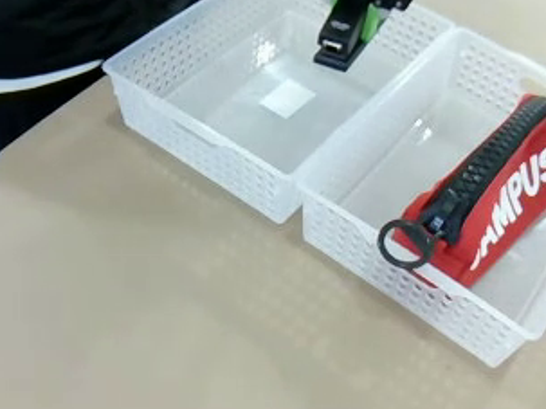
What depth does the camera see point 209,233 at in centimeters? Tell me briefly.
I'd estimate 55.2 cm.
At what distance from the camera does point 218,119 appear in centimeters? Tell me briefly.
It's about 63.7 cm away.
depth from camera for point 253,361
Give it in centimeters. Tell me briefly.
48.1 cm or so.
Could you estimate how far point 53,193 is from the camera in centimeters? Tell me briefly.
I'd say 56.8 cm.
What is the depth value of point 283,391 in centimeters? Tell me briefly.
The camera is 46.8 cm from point 283,391.
Give me the depth of point 29,357. Give it in centimeters. Tell me briefly.
Roughly 46.8 cm from the viewpoint.
What is the depth value of point 449,213 in centimeters? Tell me briefly.
About 47.2 cm from the camera.
